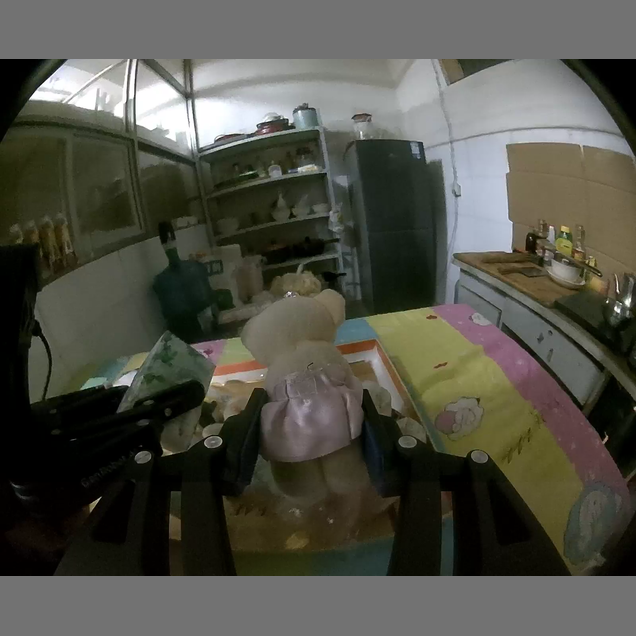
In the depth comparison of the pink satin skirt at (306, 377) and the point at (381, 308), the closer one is the pink satin skirt at (306, 377).
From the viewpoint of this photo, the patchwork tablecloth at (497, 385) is 0.7 ft away.
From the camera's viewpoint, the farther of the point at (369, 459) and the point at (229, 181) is the point at (229, 181).
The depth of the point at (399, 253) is 5.8 ft.
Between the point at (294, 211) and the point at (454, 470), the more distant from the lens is the point at (294, 211).
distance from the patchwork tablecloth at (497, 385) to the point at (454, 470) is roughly 0.8 ft
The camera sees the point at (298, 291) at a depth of 4.0 ft.
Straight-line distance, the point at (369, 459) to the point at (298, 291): 3.8 ft.
